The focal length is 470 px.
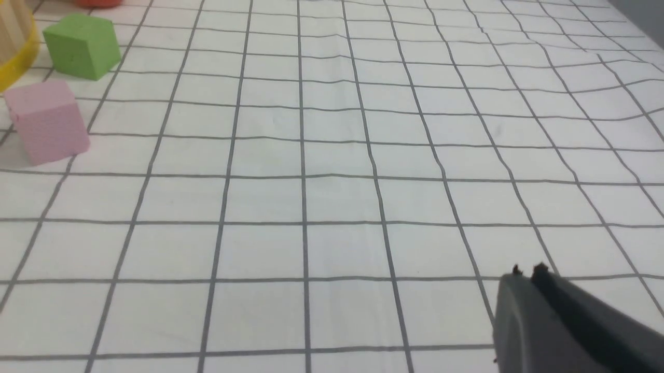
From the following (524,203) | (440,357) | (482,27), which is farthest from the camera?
(482,27)

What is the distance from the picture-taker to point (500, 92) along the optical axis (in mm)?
407

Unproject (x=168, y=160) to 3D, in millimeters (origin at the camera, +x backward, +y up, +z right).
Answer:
(-309, 22, -113)

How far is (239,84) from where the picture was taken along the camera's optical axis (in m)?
0.382

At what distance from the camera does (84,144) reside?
305 mm

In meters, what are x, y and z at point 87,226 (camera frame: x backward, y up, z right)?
(-0.265, -0.018, -0.142)

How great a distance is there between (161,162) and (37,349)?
133 mm

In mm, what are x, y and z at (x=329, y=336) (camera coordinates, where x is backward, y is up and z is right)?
(-230, -69, -6)

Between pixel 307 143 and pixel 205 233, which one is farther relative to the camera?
pixel 307 143

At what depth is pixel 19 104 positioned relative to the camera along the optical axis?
0.278 meters

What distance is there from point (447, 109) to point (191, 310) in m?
0.253

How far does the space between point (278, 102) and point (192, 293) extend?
178mm

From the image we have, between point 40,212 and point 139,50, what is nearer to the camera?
point 40,212

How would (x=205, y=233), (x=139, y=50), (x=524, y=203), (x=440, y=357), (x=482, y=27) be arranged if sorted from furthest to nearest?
(x=482, y=27) → (x=139, y=50) → (x=524, y=203) → (x=205, y=233) → (x=440, y=357)

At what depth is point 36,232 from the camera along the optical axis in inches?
10.18

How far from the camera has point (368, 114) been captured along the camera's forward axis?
1.204 ft

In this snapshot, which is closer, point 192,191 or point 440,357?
point 440,357

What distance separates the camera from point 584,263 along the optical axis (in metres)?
0.279

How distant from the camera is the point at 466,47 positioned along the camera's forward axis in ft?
1.521

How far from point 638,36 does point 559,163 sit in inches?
11.06

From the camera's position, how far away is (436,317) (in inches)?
9.59

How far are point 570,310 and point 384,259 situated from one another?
0.179 metres

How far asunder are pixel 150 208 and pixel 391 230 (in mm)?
143
